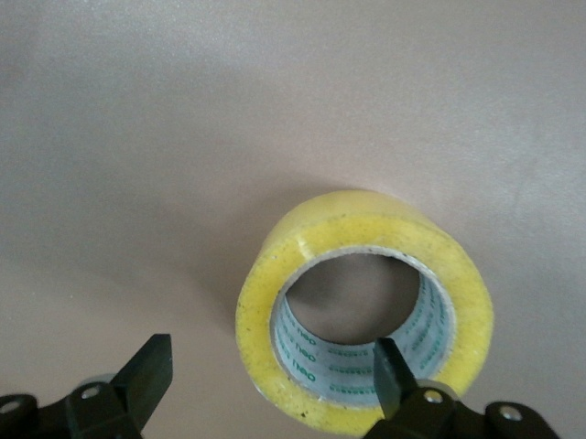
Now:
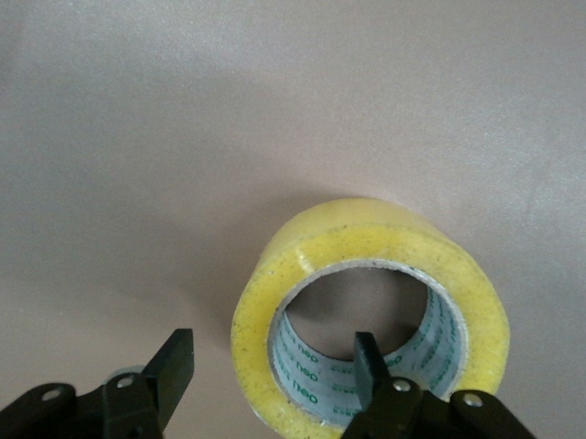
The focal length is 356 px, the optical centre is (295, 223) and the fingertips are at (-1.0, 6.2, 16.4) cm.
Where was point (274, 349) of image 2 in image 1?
[276, 330]
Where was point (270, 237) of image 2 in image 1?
[273, 225]
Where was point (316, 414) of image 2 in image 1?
[314, 391]
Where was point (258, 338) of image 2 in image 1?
[261, 319]
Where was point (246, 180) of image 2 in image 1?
[251, 172]
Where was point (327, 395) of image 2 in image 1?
[324, 374]
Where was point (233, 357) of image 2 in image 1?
[238, 336]
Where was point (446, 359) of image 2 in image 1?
[435, 341]
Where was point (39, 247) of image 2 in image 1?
[51, 233]
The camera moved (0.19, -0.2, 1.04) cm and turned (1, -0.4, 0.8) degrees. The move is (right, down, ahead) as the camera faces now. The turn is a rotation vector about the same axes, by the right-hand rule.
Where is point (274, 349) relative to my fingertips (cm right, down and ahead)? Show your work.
Same point in image 1: (276, 330)
Lens distortion: small
Without the rotation = (276, 330) rotated by (-1, 0.4, -0.8) degrees = (280, 337)
Shift in y = 337 - 349 = -12 px
Pixels from centre = 337 - 223 = 114 px
Depth = (focal length * move down - pixels from centre * move ahead) / shift = (356 * (-0.2) - 114 * 1.04) / (-12) = (-71.2 - 118.56) / (-12) = -189.76 / (-12) = 15.8 cm
Right of the camera = (x - centre x) * depth / focal length = (274 - 295) * 15.8 / 356 = -0.9 cm
Down from the camera = (y - centre y) * depth / focal length = (349 - 223) * 15.8 / 356 = 5.6 cm
From the fingertips = (right, down, depth) - fingertips = (-0.9, 5.6, 15.8) - (-1.0, 6.2, 16.4) = (0.1, -0.6, -0.6) cm
Is that point where the fingertips would close? yes
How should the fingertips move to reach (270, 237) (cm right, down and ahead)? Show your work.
Same point in image 1: (273, 225)
Lens distortion: small
Without the rotation = (273, 225) rotated by (-1, 0.4, -0.8) degrees = (276, 232)
Shift in x = 276 - 270 = 6 px, too small to triangulate
Estimated depth ≈ 18.2 cm
Right of the camera = (x - centre x) * depth / focal length = (270 - 295) * 18.2 / 356 = -1.3 cm
Down from the camera = (y - centre y) * depth / focal length = (237 - 223) * 18.2 / 356 = 0.7 cm
From the fingertips = (right, down, depth) - fingertips = (-1.3, 0.7, 18.2) - (-1.0, 6.2, 16.4) = (-0.3, -5.5, 1.8) cm
Is that point where the fingertips would close? no
